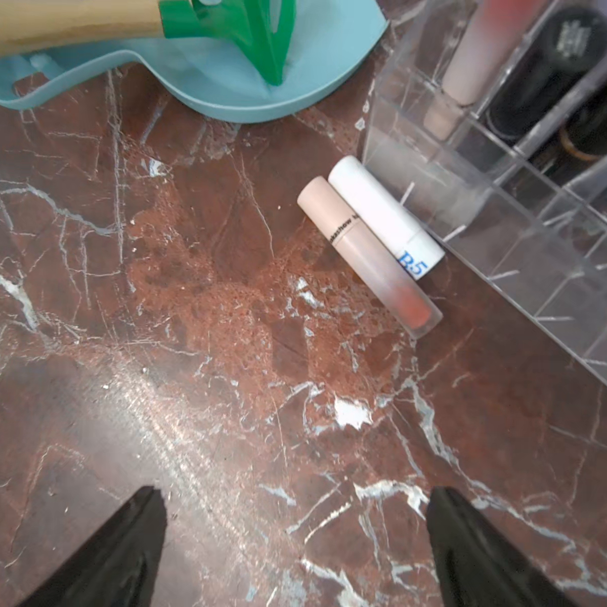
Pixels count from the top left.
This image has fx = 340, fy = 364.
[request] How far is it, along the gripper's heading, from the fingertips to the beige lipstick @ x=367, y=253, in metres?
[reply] 0.100
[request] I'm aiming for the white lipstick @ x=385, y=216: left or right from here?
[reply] right
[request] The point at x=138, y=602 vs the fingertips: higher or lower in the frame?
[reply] lower
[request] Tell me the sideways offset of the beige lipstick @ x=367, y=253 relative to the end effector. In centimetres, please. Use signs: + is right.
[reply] 3.5
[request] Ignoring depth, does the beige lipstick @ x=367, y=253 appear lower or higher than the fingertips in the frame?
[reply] higher
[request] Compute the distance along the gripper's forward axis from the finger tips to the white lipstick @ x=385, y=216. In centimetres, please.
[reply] 10.8
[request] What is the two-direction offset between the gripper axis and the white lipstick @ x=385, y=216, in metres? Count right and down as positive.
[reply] 0.044, -0.049
